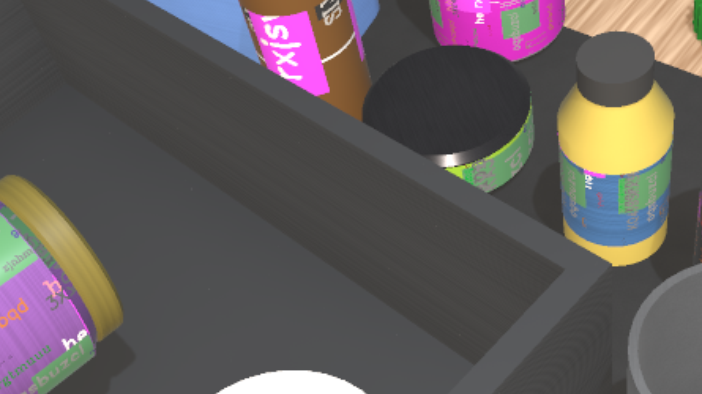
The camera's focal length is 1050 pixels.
Depth comparison of the surface at (597, 78) and the surface at (403, 315): the farther is the surface at (403, 315).
The distance from the camera to the surface at (295, 71) is 20 in.
The camera sees the surface at (698, 136) at a depth of 21 in.
By my estimate, the surface at (332, 295) is 20 in from the camera.
The camera is separated from the surface at (97, 230) by 22 in.
